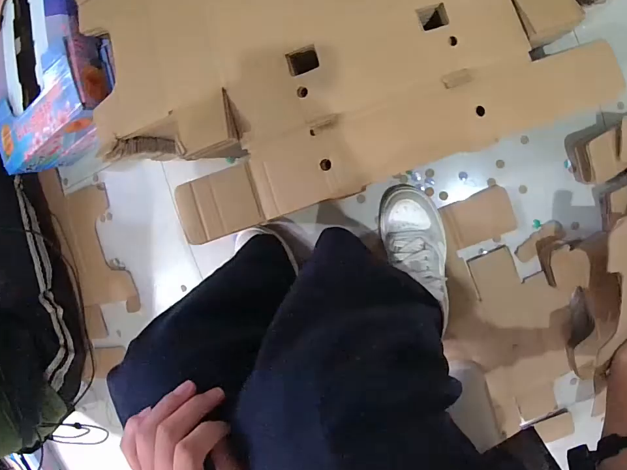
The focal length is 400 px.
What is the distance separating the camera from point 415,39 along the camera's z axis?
44.1cm

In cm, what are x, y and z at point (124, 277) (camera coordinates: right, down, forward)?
(-40.6, 10.3, 78.6)

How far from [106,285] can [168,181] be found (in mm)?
297

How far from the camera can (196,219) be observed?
1.660ft

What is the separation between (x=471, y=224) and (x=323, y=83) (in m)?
0.35

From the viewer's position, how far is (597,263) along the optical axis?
577 millimetres

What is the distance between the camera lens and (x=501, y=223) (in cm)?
62.6

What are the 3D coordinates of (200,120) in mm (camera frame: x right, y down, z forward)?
(-154, -144, 501)

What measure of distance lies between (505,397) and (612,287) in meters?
0.30

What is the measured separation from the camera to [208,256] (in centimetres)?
74.7

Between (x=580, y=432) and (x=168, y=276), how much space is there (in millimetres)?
908

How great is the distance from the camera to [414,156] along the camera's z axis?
46.0 cm

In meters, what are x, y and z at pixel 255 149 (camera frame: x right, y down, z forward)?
(-0.076, -0.105, 0.499)

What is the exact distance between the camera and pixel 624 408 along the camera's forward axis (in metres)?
0.40

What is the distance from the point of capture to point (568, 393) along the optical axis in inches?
26.54

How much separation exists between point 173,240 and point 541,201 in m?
0.68

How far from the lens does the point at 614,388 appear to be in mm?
439
